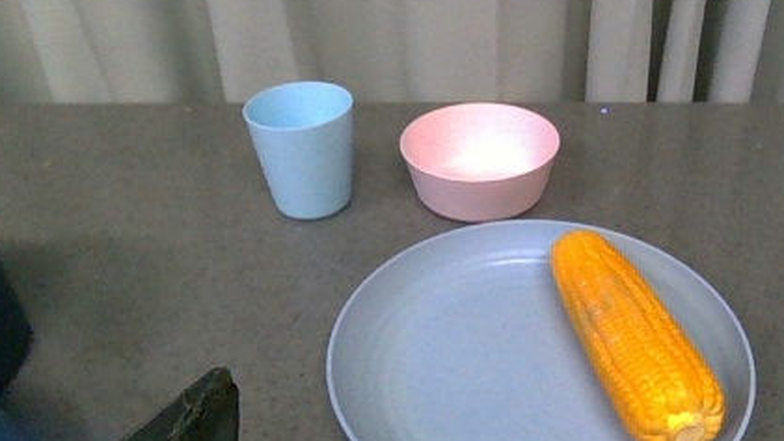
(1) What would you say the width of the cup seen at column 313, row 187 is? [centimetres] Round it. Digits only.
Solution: 7
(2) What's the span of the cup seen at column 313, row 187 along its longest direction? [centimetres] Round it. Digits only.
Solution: 10
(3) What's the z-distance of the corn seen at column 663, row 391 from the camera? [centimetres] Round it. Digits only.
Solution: 35
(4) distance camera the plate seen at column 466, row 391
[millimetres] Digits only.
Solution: 400
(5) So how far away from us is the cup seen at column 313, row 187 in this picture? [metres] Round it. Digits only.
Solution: 0.53
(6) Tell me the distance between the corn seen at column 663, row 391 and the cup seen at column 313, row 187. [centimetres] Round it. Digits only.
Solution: 29
